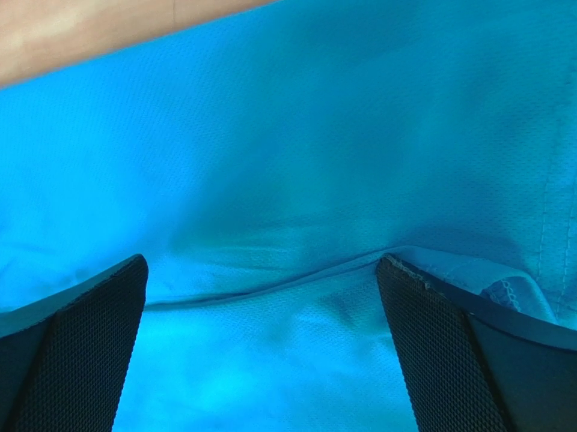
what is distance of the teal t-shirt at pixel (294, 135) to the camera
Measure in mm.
Somewhere near 141 mm.
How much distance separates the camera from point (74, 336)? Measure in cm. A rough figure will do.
Roughly 9 cm from the viewpoint.
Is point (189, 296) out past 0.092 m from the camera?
yes
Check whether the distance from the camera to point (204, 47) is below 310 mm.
yes
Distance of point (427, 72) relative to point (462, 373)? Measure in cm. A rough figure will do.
Roughly 9 cm.
